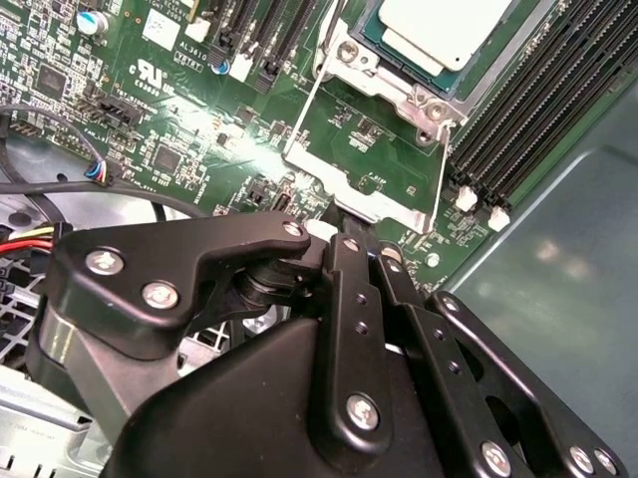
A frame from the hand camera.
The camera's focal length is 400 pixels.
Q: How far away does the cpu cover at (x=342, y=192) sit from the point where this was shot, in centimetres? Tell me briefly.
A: Maybe 19.7 cm.
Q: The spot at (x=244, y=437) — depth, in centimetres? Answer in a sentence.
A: Its depth is about 5.8 cm.
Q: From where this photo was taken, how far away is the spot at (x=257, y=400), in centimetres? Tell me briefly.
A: About 6.5 cm from the camera.
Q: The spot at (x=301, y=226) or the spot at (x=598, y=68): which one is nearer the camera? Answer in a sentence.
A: It looks like the spot at (x=301, y=226) is nearer.
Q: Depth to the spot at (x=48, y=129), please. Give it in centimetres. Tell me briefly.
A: Around 18.7 cm.
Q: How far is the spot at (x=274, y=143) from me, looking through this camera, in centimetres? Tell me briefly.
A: Close to 18.8 cm.
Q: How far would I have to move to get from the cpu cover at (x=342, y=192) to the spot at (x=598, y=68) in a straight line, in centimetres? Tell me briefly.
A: Roughly 12.3 cm.
